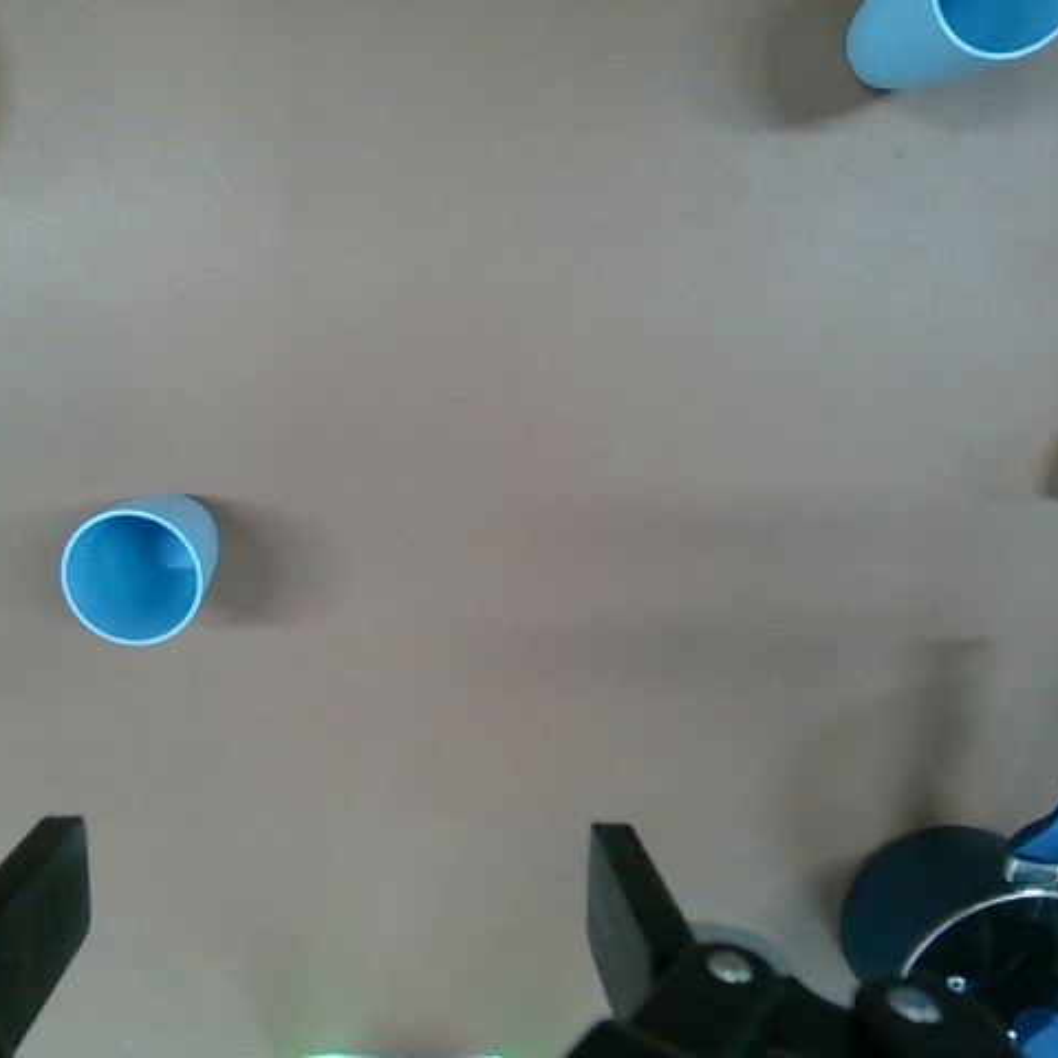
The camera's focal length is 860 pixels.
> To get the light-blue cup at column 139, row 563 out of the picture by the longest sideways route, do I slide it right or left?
Right
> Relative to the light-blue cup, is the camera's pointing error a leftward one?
No
